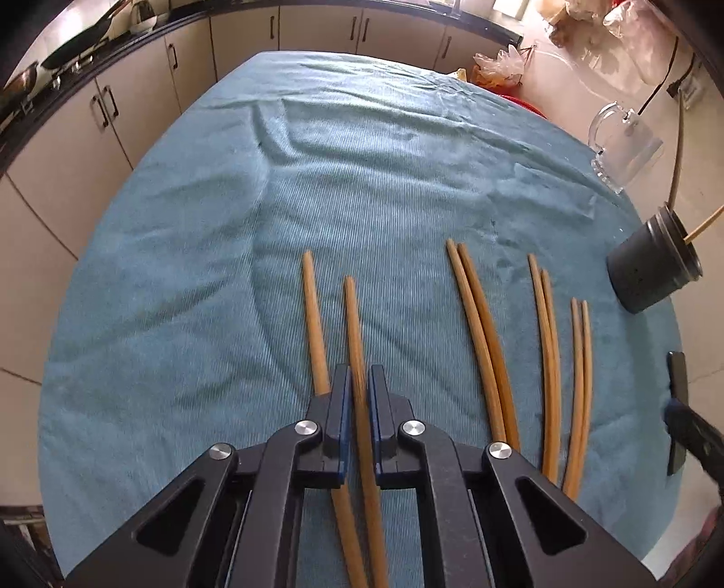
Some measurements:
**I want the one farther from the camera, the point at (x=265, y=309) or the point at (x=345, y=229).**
The point at (x=345, y=229).

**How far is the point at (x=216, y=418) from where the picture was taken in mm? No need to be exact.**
Approximately 108 mm.

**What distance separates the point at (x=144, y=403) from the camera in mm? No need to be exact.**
Approximately 102 mm.

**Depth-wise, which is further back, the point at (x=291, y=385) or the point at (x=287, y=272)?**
The point at (x=287, y=272).

